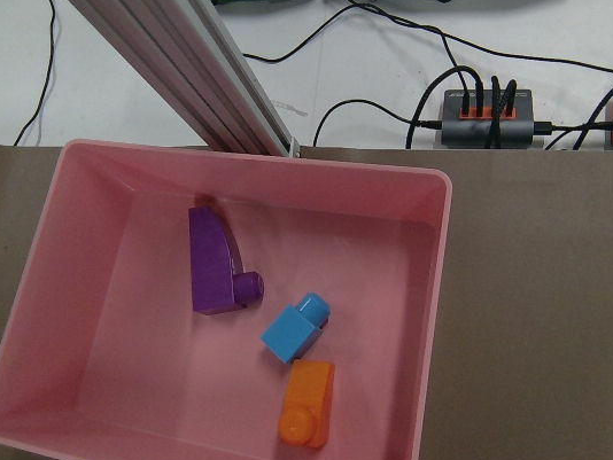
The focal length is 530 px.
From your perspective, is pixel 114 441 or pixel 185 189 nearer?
pixel 114 441

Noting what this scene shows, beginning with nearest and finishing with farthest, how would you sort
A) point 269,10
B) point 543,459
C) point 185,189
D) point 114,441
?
1. point 543,459
2. point 114,441
3. point 185,189
4. point 269,10

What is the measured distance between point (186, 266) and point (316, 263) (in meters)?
0.126

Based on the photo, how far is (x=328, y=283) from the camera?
0.471 m

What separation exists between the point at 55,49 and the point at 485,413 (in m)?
0.744

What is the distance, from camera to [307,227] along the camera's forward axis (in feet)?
1.611

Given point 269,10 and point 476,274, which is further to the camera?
point 269,10

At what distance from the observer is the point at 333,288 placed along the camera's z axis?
0.469 m

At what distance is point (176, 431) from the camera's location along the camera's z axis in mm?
469

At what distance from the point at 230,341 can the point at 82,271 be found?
14.8 centimetres

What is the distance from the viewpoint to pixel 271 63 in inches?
26.88

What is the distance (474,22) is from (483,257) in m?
0.330

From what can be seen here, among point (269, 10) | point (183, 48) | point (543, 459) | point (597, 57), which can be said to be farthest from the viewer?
point (269, 10)

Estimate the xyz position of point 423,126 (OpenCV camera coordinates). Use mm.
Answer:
(130, -115, 586)

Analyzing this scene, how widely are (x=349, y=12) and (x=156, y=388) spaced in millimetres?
500

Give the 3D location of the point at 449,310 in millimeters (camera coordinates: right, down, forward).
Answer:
(120, 67, 442)

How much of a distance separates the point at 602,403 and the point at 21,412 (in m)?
0.456

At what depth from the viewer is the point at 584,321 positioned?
0.414 meters

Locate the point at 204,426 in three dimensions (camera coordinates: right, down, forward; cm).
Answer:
(-8.8, 17.0, 46.4)

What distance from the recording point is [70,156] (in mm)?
458

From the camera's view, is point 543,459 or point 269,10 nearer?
point 543,459

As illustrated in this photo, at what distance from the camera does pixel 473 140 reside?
557 millimetres

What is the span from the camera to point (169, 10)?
29.0 centimetres
